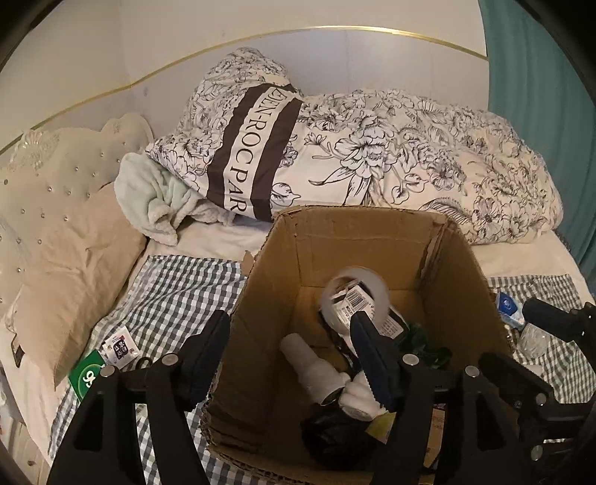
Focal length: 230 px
[request] Tell me the distance from the viewpoint to pixel 418,318. [inches]
[reply] 11.5 inches
[request] Ranking pixel 178,325 and pixel 425,224 by distance from the camera, which comes out farther?
[reply] Pixel 178,325
[request] Tell me how far it is between pixel 425,224 and pixel 189,116. [inches]
[reply] 29.0 inches
[request] camera to pixel 189,116 distance pls
[inches]
[reply] 23.7 inches
[request] Estimate the distance from the camera to pixel 465,199. [inches]
[reply] 13.5 inches
[request] how far apart pixel 465,199 and pixel 418,318
[inches]
[reply] 10.2 inches
